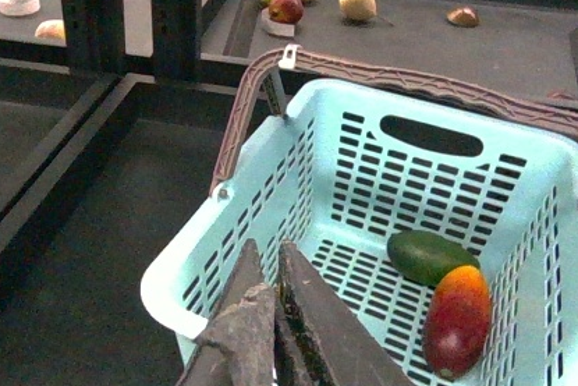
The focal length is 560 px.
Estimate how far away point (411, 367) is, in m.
0.528
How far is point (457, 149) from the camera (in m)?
0.608
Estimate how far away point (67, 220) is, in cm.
69.4
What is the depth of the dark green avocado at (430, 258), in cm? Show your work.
True span: about 5.6 cm
Opposite edges: (420, 283), (441, 236)
Apparent span = sqrt((441 - 420)^2 + (283 - 236)^2) = 51 px
Distance from the camera = focal length * true span / apparent span = 560 * 5.6 / 51 = 61.5 cm
